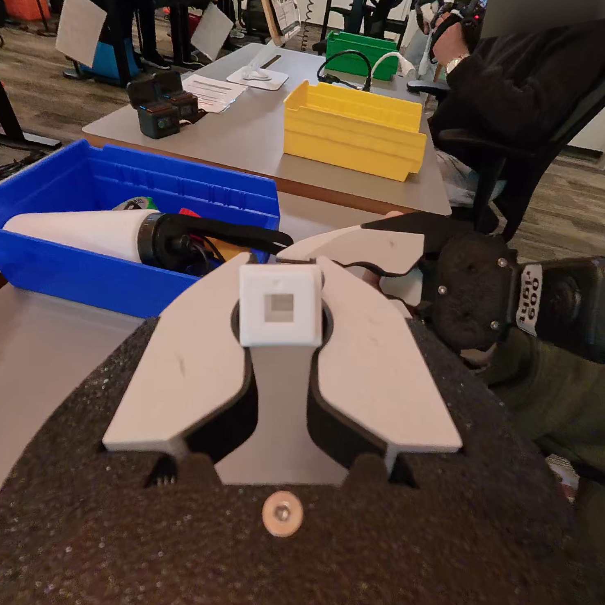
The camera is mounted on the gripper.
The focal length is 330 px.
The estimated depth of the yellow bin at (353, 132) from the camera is 63.6cm.
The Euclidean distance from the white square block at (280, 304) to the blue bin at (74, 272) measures 33.1cm.
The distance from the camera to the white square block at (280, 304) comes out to 8.5cm.
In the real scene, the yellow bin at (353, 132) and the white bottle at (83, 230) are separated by 52.1cm, point to point.
